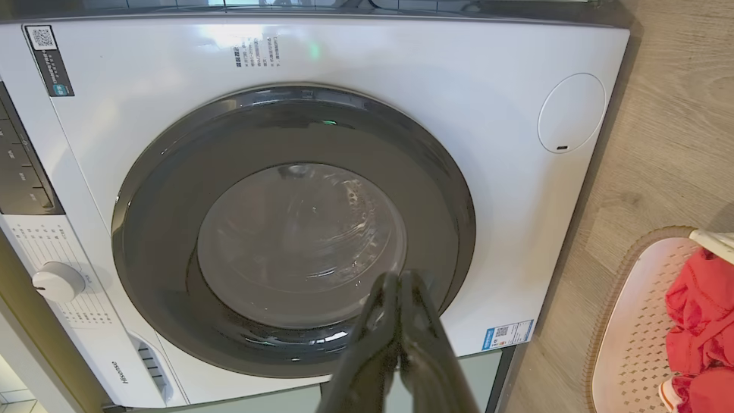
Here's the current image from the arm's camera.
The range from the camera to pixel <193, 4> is 0.426 m.
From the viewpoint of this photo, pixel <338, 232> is 0.575 m away.
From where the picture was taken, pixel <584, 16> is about 0.481 m away.
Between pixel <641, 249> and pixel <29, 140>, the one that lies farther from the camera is pixel <29, 140>.
